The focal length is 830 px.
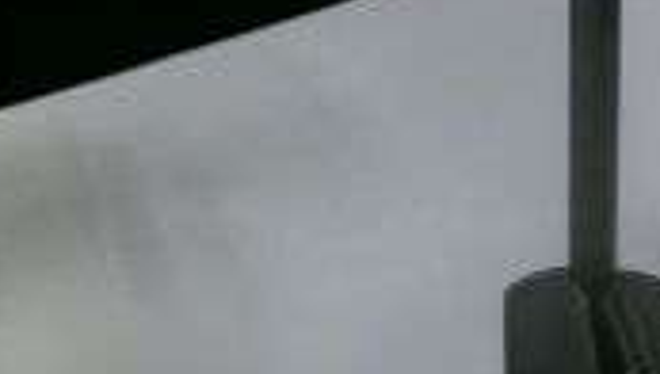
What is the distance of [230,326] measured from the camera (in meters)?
0.34

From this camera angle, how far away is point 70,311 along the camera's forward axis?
383mm

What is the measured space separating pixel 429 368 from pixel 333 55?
282 mm

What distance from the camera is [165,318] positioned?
1.174 ft

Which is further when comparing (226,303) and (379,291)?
(226,303)

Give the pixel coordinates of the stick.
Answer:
(589,43)

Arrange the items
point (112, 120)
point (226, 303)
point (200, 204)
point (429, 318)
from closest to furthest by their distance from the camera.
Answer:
1. point (429, 318)
2. point (226, 303)
3. point (200, 204)
4. point (112, 120)

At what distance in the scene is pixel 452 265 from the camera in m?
0.33

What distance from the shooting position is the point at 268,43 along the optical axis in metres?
0.57

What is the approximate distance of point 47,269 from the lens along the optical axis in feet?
1.36

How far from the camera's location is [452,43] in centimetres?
49.8

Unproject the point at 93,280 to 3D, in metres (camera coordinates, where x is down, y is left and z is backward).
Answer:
(0.043, 0.102, -0.397)

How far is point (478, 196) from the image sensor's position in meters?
0.36

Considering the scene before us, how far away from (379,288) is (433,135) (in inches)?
4.43

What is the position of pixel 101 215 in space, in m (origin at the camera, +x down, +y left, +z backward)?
(0.016, 0.109, -0.445)

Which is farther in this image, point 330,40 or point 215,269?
point 330,40

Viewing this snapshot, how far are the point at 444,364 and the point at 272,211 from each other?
14.2cm

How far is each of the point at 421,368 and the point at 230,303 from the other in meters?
0.10
